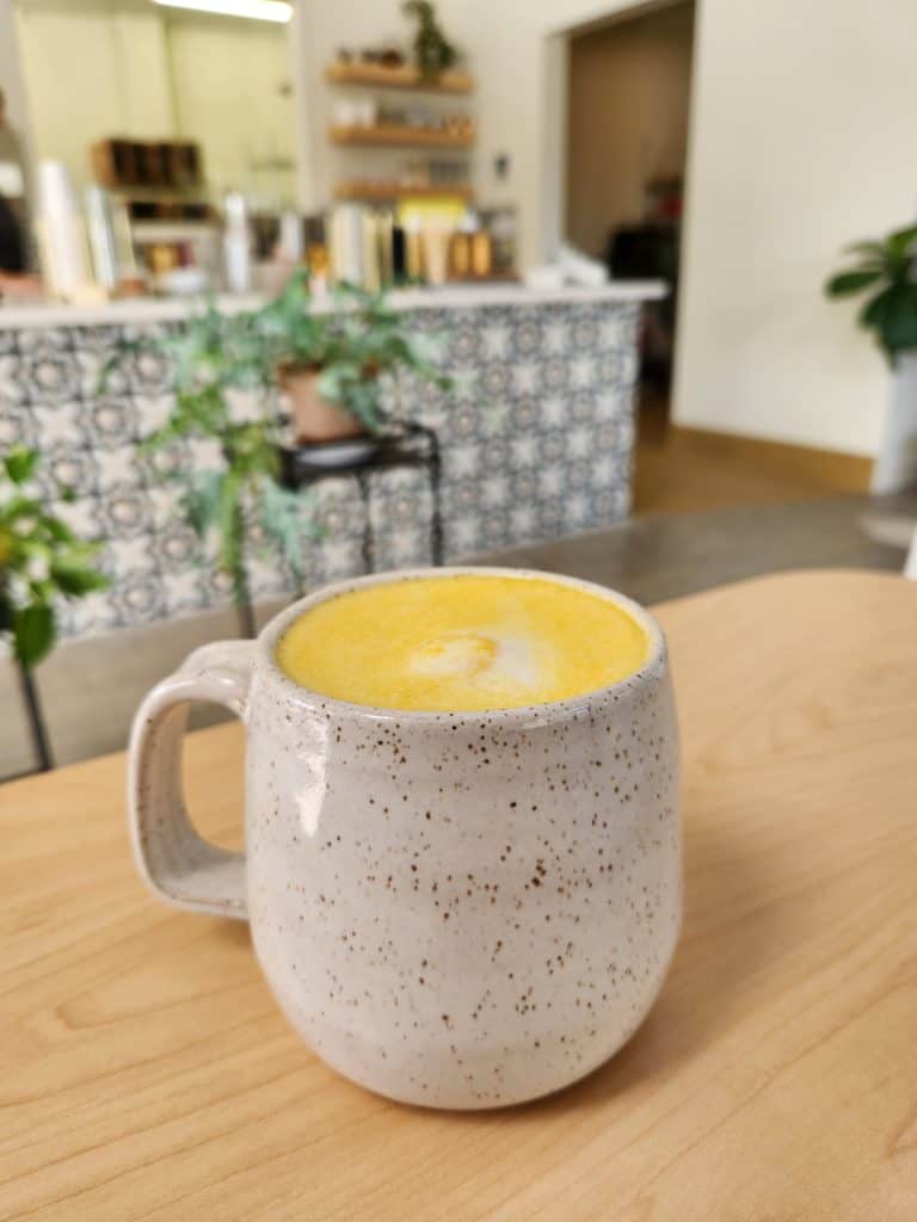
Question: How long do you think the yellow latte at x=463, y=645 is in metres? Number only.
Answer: 0.080

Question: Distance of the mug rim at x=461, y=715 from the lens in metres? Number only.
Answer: 0.249

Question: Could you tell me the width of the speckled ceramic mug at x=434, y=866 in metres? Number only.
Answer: 0.118

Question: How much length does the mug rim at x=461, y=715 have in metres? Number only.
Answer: 0.084

